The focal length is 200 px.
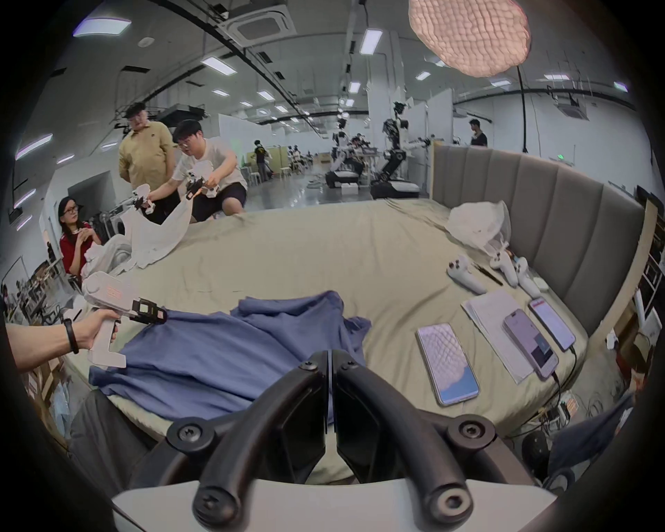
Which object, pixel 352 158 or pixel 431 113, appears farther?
pixel 352 158

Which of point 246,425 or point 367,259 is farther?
point 367,259

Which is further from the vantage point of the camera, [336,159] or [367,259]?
[336,159]

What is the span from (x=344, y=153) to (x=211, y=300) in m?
4.13

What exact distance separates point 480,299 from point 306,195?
374.5 cm

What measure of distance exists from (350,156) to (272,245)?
392.2cm

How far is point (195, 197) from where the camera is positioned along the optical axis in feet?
4.18

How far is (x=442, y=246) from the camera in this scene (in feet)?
1.90

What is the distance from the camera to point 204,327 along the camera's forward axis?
348 mm

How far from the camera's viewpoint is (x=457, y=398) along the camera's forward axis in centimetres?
20.4

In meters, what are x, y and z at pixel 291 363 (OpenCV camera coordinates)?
(-0.066, 0.155, 0.287)

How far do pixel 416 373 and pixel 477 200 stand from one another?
76.9cm

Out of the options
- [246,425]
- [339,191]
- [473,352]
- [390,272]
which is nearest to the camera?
[246,425]

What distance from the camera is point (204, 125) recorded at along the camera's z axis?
4.77 meters

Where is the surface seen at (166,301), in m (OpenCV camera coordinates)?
(-0.485, 0.101, 0.433)

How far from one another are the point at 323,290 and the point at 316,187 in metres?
4.27

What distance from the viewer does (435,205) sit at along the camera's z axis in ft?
3.11

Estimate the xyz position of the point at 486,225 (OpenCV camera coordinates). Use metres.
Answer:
(0.516, -0.138, 0.524)

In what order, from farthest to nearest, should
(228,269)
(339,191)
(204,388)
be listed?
1. (339,191)
2. (228,269)
3. (204,388)

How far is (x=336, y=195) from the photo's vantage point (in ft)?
11.35

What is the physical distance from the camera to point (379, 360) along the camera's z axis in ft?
0.94

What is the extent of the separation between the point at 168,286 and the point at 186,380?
418 mm

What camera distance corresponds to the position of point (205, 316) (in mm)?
366
